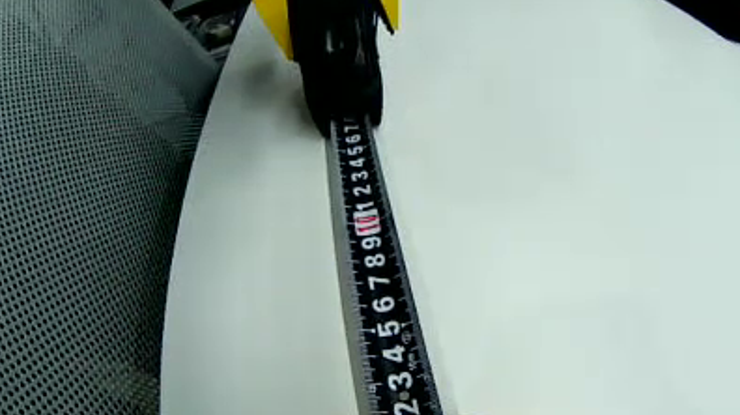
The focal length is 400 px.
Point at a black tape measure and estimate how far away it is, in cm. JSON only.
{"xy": [387, 350], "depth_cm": 13.9}
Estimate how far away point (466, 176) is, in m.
0.200
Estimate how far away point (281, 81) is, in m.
0.273
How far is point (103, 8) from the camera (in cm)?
18.8
